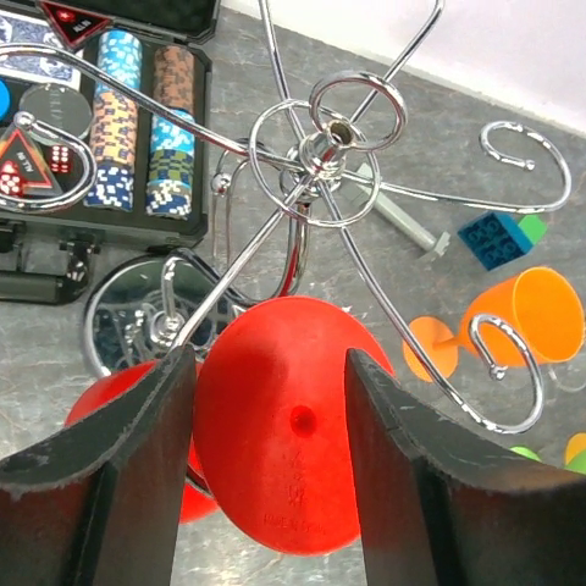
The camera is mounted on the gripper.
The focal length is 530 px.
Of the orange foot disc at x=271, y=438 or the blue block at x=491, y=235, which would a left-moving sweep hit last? the orange foot disc
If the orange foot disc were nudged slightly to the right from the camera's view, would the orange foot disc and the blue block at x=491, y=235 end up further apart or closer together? closer together
